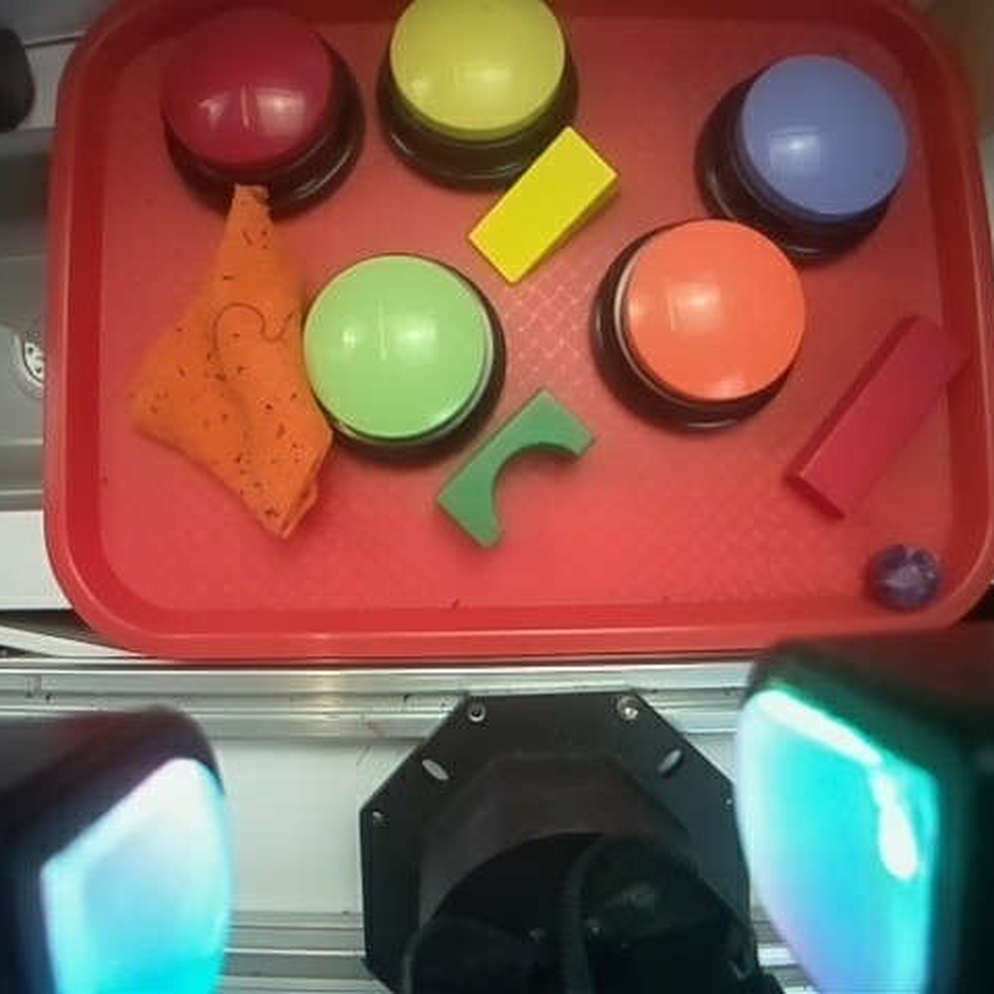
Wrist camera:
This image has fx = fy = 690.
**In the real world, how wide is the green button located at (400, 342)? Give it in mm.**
70 mm

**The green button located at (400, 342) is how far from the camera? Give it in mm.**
255 mm

